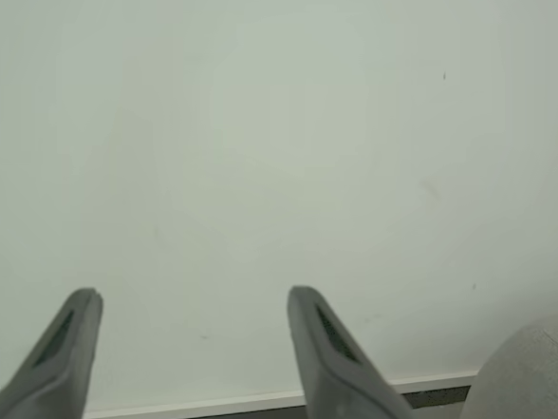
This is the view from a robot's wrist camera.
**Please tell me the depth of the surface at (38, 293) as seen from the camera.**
60.5 cm

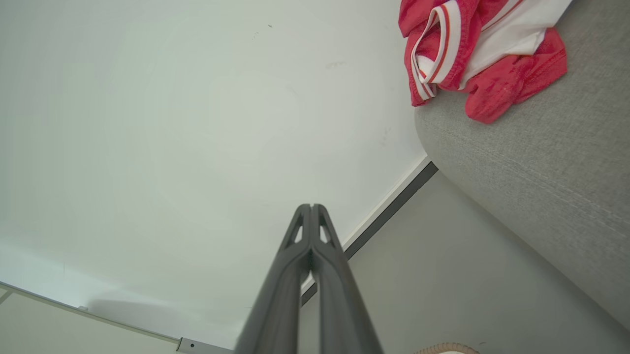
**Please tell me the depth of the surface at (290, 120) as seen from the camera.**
62.2 cm

